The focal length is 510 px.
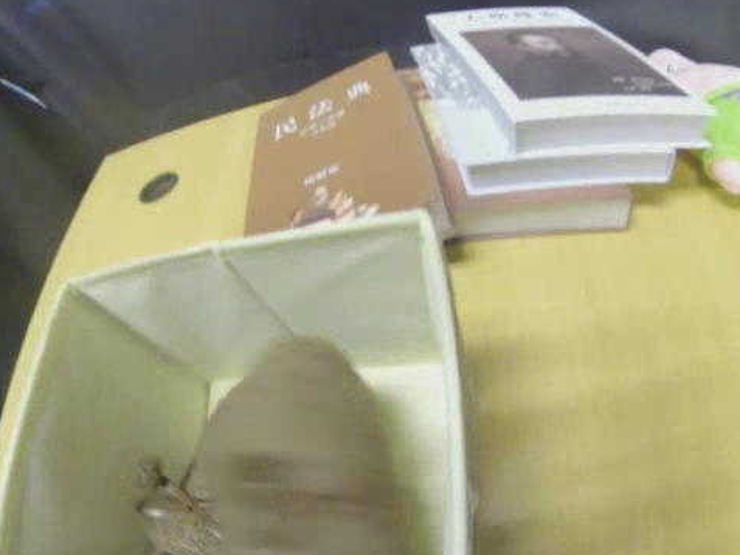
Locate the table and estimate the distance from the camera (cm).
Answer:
[697,451], 25.8 cm

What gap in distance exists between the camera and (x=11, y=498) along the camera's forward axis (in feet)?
0.545

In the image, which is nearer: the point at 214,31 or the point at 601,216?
the point at 601,216

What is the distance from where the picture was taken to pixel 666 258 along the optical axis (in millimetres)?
359

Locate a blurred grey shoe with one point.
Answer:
[300, 467]

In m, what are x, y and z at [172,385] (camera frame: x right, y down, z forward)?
(-0.128, 0.076, 0.305)

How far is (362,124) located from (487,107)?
0.111m

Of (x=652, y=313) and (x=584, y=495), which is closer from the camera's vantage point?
(x=584, y=495)

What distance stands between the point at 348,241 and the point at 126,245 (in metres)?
0.431

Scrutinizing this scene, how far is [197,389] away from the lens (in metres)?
0.328

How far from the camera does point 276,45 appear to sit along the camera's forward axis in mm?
757

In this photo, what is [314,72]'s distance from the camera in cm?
80.8

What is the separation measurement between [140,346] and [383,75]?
385 mm

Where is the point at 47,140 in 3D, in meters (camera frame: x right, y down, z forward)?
(-0.545, -0.326, 0.756)

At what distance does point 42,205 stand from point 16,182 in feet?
0.233

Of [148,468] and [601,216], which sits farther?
[601,216]

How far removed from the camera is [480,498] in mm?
273

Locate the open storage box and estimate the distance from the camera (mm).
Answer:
[76, 451], 214 mm

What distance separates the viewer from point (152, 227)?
1.837ft

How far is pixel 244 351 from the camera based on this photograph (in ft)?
1.012
